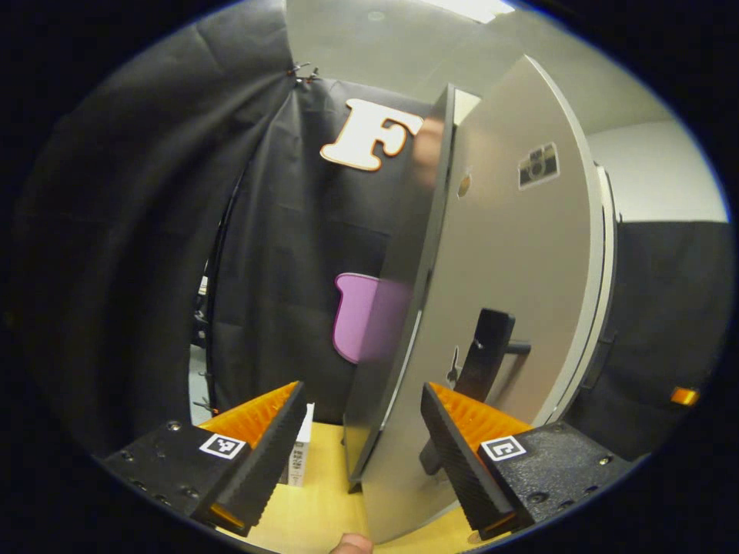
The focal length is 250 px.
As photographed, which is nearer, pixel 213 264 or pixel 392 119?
pixel 213 264

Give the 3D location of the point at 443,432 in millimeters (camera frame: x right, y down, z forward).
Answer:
(35, 83, 90)

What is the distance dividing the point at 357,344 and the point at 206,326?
435 millimetres

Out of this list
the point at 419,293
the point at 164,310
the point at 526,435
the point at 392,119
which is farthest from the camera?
the point at 392,119

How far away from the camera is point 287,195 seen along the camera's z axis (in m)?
0.640

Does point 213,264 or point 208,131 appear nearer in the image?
point 208,131

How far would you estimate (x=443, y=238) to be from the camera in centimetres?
32.5

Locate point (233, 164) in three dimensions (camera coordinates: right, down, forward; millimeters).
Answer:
(-351, -335, 507)

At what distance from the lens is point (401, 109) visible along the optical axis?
0.662 m

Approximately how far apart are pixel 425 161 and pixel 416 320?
34.3cm

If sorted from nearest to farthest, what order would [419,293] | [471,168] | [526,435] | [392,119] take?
[526,435], [471,168], [419,293], [392,119]

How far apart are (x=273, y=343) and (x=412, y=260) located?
0.513m

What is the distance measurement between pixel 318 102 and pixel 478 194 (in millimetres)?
740

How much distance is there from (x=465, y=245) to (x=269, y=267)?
547 millimetres

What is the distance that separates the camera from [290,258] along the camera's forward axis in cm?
65.7

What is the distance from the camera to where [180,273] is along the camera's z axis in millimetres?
460

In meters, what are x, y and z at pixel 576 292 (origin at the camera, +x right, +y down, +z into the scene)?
(0.111, 0.008, 0.097)

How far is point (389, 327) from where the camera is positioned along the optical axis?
0.405 m

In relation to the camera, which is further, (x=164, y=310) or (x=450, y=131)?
(x=164, y=310)

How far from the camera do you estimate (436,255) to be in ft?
1.089

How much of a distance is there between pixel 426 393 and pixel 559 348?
8.5 cm

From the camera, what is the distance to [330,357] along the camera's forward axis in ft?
2.245

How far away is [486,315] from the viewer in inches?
5.33
